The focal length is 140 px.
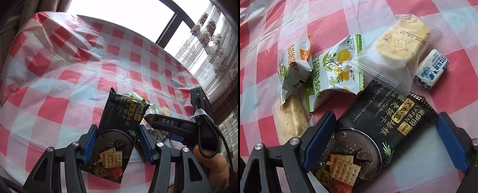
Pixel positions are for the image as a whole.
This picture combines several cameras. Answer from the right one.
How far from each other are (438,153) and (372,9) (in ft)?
0.570

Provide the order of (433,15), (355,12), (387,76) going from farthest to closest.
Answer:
(355,12)
(433,15)
(387,76)

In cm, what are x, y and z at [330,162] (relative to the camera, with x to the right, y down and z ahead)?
(-2.7, 5.9, 11.5)

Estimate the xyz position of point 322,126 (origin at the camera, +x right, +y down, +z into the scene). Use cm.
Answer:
(-2.6, 2.1, 9.5)

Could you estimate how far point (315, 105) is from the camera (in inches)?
5.35

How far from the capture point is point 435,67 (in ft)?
0.344

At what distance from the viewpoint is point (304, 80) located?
0.141m

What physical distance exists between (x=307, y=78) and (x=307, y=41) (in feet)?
0.144

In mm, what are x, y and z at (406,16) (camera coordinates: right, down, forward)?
(44, -77, 115)

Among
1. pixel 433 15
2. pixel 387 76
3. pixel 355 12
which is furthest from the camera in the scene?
pixel 355 12

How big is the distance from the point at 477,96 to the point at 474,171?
0.091 m

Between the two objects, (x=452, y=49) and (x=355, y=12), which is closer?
(x=452, y=49)

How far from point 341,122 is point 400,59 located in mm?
70

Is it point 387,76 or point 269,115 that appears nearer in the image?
point 387,76

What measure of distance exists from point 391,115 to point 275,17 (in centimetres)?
26.2

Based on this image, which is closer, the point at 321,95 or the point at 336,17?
the point at 321,95

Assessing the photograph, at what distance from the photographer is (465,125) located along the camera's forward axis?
0.331 feet

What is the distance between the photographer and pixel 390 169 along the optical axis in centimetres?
11.5

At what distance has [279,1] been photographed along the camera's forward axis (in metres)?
0.209

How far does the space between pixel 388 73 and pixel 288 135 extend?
0.109 m

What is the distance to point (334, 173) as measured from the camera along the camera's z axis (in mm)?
113

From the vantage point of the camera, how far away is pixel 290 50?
0.133 metres

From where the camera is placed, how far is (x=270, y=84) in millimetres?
173
